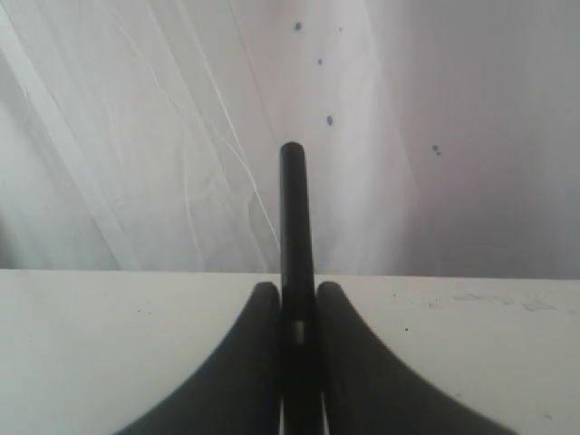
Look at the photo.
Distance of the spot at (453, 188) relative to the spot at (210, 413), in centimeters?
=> ~42.6 cm
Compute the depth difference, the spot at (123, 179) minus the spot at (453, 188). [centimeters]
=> ~27.9 cm
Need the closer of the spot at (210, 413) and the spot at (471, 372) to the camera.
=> the spot at (210, 413)
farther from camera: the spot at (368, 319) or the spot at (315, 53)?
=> the spot at (315, 53)
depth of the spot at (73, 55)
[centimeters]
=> ~64.8 cm
